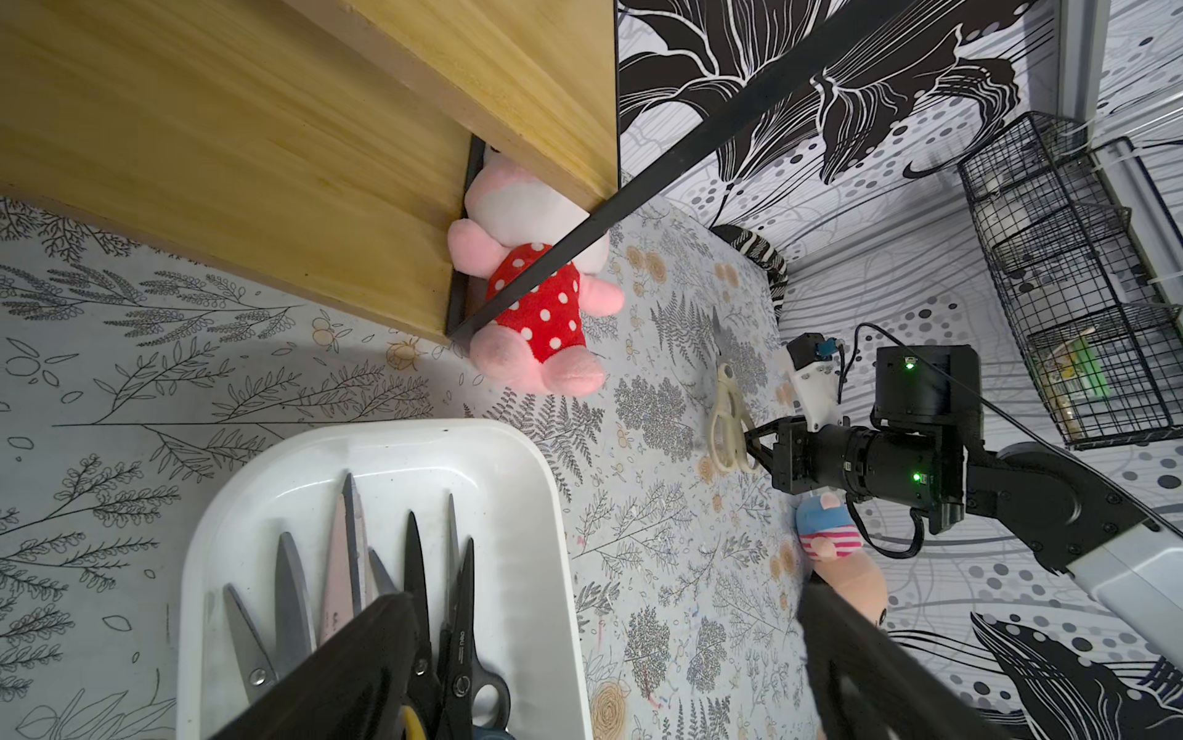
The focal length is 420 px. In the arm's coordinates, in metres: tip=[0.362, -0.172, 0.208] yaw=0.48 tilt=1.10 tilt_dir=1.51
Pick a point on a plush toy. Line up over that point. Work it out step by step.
Plush toy: pixel (527, 350)
Where the gripper would land: (344, 583)
Offset right in the image ≈ 0.070 m
Offset up in the image ≈ 0.133 m
Image right, in the arm's axes = (cos(yaw), sin(yaw)) = (cos(0.48), sin(0.48)) = (0.887, 0.462)
Image up, in the arm's axes = (-sin(yaw), cos(yaw)) = (-0.462, 0.887)
Move = offset right × image right + offset up × image up = 0.070 × (0.887, 0.462) + 0.133 × (-0.462, 0.887) = (0.001, 0.150) m
New position = tip + move = (0.362, -0.172) + (0.001, 0.150) = (0.363, -0.022) m
Distance to move = √(0.001² + 0.150²) = 0.150 m
Already lined up (within 0.02 m)? 0.150 ≥ 0.02, so no
